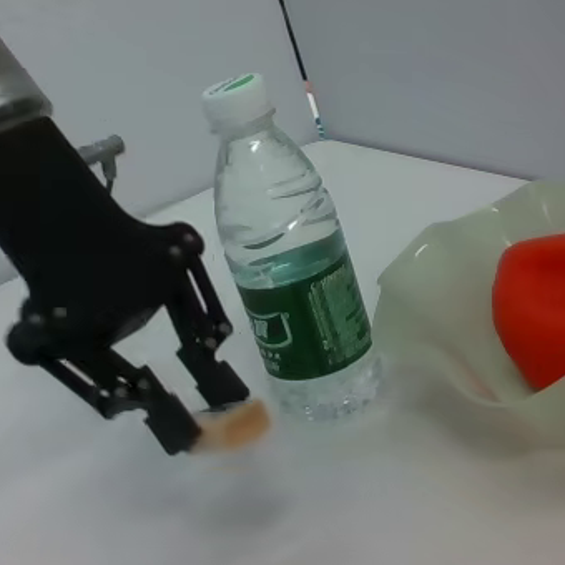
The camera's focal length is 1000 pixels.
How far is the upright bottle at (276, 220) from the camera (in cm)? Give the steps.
Real span ≈ 17.8 cm
Edges: (230, 81), (340, 413)
Span in the image = √((340 - 230)² + (413 - 81)²) = 350 px
Distance = focal length × real span / span in the image = 1000 × 17.8 / 350 = 50.9 cm
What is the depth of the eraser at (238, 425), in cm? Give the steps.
Real span ≈ 3.1 cm
Edges: (198, 436), (270, 417)
Span in the image = √((270 - 198)² + (436 - 417)²) = 74 px
Distance = focal length × real span / span in the image = 1000 × 3.1 / 74 = 41.9 cm
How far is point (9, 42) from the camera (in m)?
0.872
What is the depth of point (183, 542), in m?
0.464
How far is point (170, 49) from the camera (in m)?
0.927
